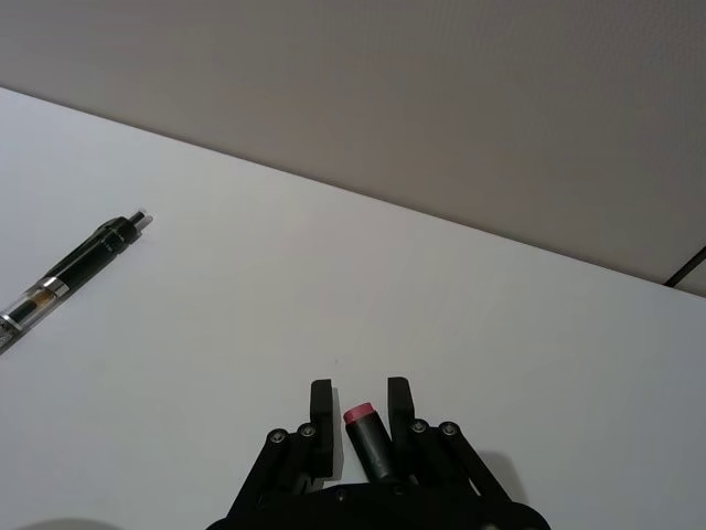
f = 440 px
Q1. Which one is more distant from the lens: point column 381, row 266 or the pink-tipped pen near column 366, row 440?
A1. Farther: point column 381, row 266

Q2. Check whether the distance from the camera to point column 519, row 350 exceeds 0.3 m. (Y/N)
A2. N

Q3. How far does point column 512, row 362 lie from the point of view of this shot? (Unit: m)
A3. Around 0.216 m.

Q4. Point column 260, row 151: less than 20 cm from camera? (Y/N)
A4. N

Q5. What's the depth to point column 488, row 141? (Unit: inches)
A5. Somewhere near 8.3 in.

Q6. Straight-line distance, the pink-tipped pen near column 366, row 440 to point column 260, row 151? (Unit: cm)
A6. I get 19.2 cm.

